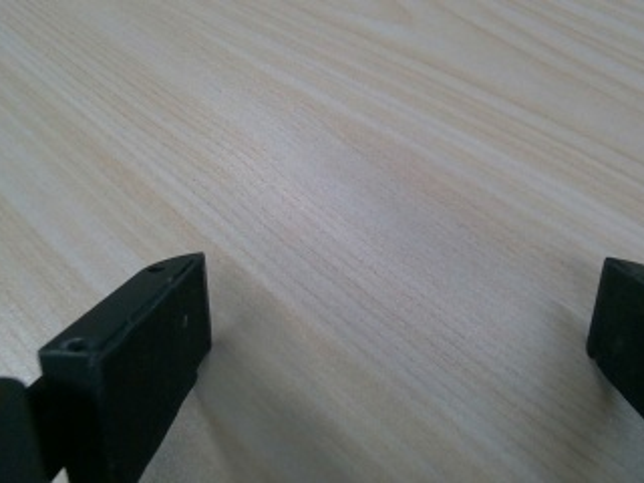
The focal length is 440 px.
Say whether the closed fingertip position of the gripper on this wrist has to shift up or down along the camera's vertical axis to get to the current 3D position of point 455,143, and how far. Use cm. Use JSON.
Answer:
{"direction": "up", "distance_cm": 3.5}

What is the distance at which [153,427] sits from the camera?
6.9 centimetres

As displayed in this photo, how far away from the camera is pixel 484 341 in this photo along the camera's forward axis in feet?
0.321

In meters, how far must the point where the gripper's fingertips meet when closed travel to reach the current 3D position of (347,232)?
0.014

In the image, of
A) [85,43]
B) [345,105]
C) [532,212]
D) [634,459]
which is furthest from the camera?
[85,43]

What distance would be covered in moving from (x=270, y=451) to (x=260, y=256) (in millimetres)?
45

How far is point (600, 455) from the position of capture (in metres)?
0.085

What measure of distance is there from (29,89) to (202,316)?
112 millimetres

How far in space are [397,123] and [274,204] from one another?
4.5cm

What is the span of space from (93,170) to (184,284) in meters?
0.071

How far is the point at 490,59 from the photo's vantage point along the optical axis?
0.141 meters

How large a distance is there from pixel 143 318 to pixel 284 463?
0.046 meters

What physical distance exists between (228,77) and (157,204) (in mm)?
50

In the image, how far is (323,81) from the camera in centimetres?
14.0

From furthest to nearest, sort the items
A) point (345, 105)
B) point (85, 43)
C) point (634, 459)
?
point (85, 43) > point (345, 105) > point (634, 459)

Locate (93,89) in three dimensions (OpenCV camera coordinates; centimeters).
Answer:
(-7.2, -4.8, 14.4)

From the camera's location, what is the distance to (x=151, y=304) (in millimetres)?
68

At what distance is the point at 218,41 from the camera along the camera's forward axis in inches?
5.98

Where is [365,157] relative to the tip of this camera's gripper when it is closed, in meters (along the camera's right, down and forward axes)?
(-0.005, -0.030, 0.013)

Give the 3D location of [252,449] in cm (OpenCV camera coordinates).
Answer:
(-1.4, 4.3, 9.1)

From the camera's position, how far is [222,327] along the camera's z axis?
10.4 cm

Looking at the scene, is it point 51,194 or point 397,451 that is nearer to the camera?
point 397,451

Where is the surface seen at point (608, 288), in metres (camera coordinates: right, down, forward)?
(0.053, 0.009, 0.076)

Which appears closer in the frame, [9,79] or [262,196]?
[262,196]

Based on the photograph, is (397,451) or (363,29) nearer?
(397,451)

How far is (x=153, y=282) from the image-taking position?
0.241 feet

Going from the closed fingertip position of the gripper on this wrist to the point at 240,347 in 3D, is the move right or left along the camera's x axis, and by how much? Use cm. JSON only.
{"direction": "left", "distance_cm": 3.6}
